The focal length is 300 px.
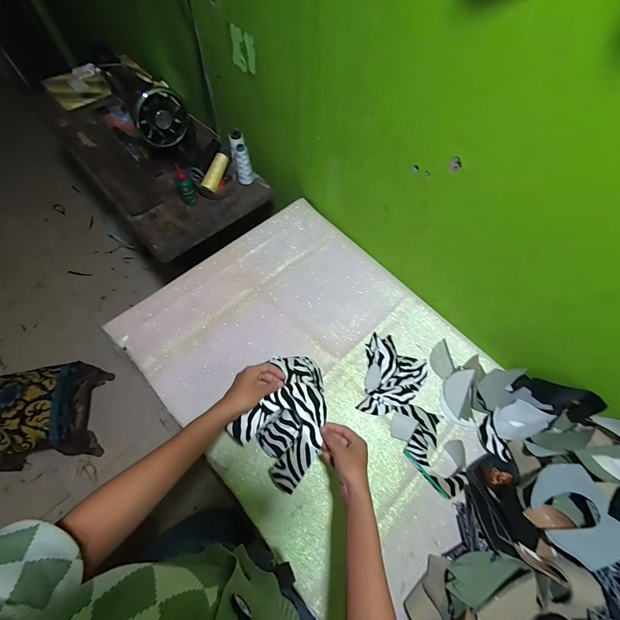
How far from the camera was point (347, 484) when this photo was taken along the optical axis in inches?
17.37

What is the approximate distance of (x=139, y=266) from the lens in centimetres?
169.4

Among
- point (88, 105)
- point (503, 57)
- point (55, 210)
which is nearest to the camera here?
point (503, 57)

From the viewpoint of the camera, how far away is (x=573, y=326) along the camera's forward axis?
581 mm

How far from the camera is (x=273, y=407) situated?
549mm

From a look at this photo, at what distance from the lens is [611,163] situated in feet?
1.21

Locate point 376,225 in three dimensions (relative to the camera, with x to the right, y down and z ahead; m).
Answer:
(0.158, -0.201, 0.725)

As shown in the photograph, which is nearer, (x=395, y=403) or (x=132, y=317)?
(x=395, y=403)

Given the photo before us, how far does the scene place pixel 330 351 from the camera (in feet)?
2.33

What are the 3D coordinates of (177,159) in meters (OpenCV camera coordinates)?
(-0.387, -0.439, 0.888)

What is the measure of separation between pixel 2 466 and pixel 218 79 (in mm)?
1616

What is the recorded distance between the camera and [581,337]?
0.58 metres

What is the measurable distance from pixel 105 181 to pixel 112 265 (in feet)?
2.89

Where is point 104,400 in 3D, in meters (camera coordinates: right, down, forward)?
(-0.954, 0.422, 1.418)

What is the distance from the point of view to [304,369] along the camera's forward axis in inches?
24.58

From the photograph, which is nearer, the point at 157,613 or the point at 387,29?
the point at 157,613

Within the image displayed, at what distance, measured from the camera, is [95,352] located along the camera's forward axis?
1.45m

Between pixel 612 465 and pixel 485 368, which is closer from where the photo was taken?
pixel 612 465

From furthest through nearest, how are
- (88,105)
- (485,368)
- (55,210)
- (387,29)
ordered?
(55,210) > (88,105) > (485,368) > (387,29)

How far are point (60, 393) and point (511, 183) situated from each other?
136.8 centimetres

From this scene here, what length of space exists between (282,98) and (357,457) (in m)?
0.79

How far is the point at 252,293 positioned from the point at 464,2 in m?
0.62

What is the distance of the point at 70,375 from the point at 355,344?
41.09 inches
